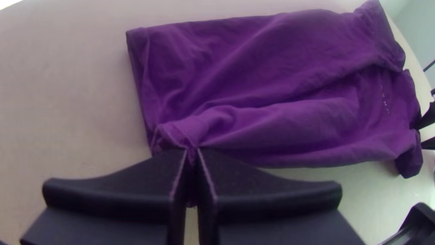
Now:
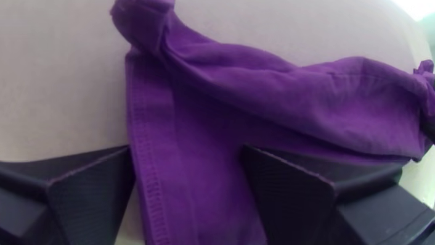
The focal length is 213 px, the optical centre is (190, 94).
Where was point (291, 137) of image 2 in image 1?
[204, 37]
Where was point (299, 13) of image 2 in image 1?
out of view
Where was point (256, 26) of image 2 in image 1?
[183, 7]
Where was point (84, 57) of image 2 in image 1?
[106, 30]
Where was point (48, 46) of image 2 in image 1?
[88, 29]
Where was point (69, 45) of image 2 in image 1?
[98, 27]
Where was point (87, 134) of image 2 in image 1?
[109, 54]
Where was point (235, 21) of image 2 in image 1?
[171, 7]
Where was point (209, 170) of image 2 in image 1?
[162, 48]
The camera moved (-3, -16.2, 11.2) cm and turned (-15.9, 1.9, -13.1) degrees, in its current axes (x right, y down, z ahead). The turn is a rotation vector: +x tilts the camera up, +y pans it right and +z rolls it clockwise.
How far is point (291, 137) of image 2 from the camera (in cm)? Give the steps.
Match in image 1: (204, 37)
Lens distortion: too large to triangulate
Depth by eye: about 12.1 cm
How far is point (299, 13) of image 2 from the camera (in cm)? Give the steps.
Match in image 1: out of view, so can't triangulate
Depth by eye: about 16.2 cm
